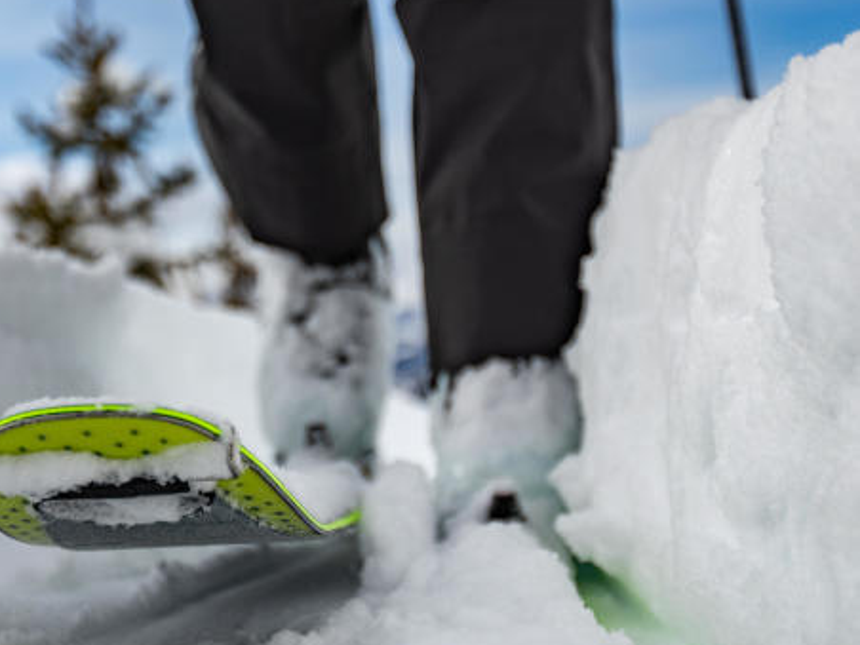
the black pole shaft located at column 737, row 23 ↔ the ski boot located at column 328, row 360 distance ... 703 millimetres
the ski boot located at column 328, row 360 depth (from camera) ... 1078 millimetres
the ski located at column 130, row 482 depth value ... 680 millimetres
